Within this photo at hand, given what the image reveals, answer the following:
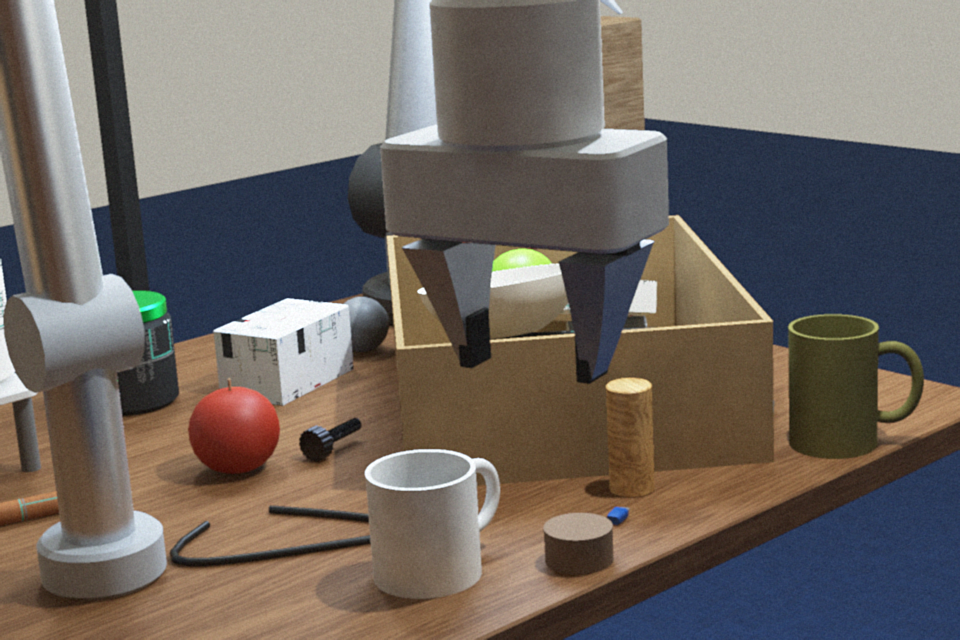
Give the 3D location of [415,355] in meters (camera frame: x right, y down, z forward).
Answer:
(-0.051, 0.028, 1.306)

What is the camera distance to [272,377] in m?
1.558

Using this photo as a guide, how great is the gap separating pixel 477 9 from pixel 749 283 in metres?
3.982

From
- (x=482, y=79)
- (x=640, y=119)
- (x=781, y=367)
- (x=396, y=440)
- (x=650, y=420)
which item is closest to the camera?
(x=482, y=79)

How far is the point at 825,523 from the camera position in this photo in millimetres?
2982

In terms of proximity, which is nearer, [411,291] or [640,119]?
[411,291]

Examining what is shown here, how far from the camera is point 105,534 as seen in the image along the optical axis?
3.857 feet

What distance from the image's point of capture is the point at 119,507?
3.867ft

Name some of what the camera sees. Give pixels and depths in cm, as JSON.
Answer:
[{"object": "cylinder", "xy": [630, 437], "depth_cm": 128.3}, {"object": "box", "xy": [285, 349], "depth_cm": 155.6}]

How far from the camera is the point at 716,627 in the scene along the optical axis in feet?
8.585

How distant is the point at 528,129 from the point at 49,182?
53.1cm

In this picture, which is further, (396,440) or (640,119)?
(640,119)

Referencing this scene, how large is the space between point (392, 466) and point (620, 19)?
2158 mm

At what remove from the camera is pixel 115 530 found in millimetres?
1178

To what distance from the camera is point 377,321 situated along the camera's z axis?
1.689m

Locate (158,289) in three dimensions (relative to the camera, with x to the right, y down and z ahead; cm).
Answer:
(-94.9, -9.0, 488.9)

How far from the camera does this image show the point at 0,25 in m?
1.097

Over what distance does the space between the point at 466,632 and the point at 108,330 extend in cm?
32.0
